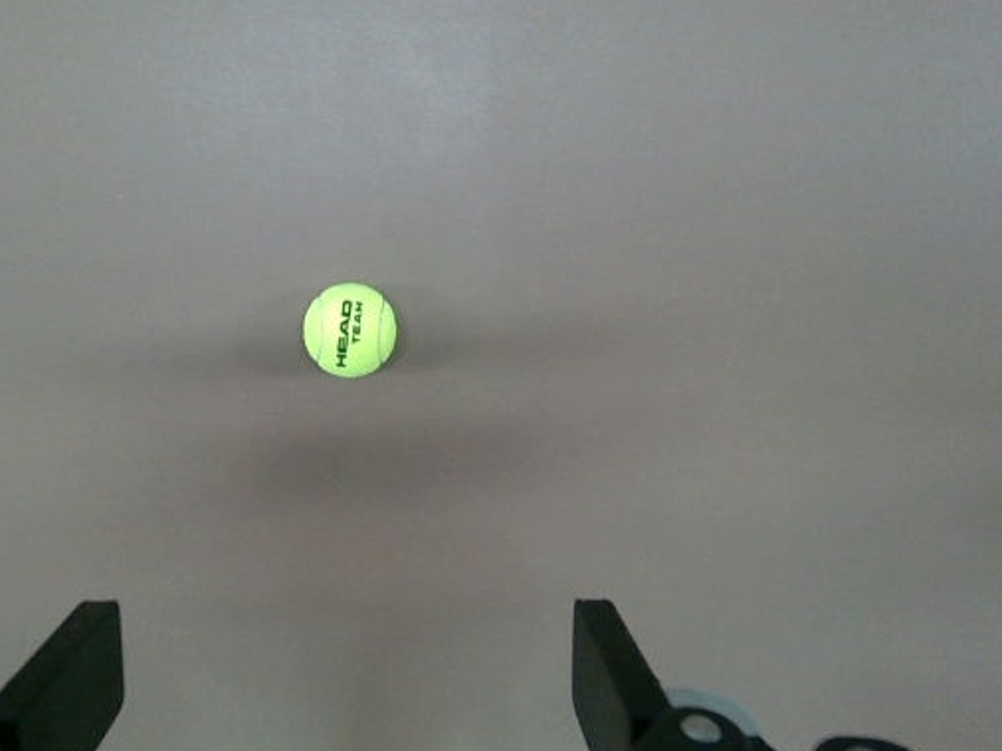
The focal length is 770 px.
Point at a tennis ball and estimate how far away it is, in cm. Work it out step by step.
Position in the image: (349, 331)
Opposite edges: (303, 330), (397, 330)
Span in the image = 397 - 303 = 94 px
True span: about 6.4 cm
Distance from the camera = focal length * true span / span in the image = 770 * 6.4 / 94 = 52.4 cm
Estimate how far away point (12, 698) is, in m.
0.12
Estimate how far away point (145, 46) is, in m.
0.54
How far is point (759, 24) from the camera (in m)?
0.55
